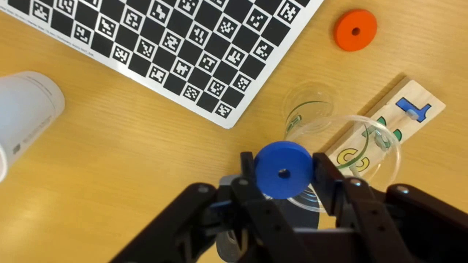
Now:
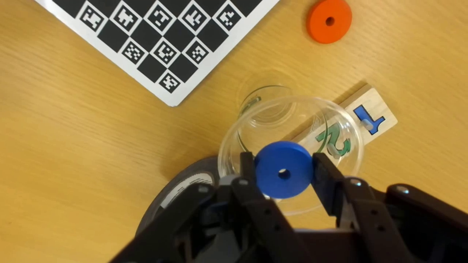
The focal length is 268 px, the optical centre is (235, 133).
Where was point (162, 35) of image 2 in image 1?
[212, 75]
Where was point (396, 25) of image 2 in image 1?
[426, 17]
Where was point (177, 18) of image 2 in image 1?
[221, 60]
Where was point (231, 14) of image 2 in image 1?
[265, 47]
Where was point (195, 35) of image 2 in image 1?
[238, 70]
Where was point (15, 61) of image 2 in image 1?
[108, 115]
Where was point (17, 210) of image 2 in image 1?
[125, 224]
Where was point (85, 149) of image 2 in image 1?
[166, 172]
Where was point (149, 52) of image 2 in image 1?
[203, 90]
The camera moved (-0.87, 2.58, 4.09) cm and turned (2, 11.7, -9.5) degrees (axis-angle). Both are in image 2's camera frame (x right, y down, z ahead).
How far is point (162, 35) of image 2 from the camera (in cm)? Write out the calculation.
Match in image 1: (212, 75)
Lens distortion: small
Without the rotation = (212, 75) rotated by (-2, -11.7, 9.5) degrees = (165, 75)
Shift in y = 75 - 35 = 40 px
Pixels from centre = 75 - 133 = -58 px
Depth = (focal length × move down - pixels from centre × move ahead) / shift = (268 × 2.58 - (-58) × 4.09) / 40 = (691.44 - (-237.22)) / 40 = 928.66 / 40 = 23.2 cm
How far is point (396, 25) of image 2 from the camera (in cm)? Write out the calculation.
Match in image 1: (426, 17)
Lens distortion: small
Without the rotation = (426, 17) rotated by (-2, -11.7, 9.5) degrees = (365, 65)
Shift in y = 65 - 25 = 40 px
Pixels from centre = 65 - 133 = -68 px
Depth = (focal length × move down - pixels from centre × move ahead) / shift = (268 × 2.58 - (-68) × 4.09) / 40 = (691.44 - (-278.12)) / 40 = 969.56 / 40 = 24.2 cm
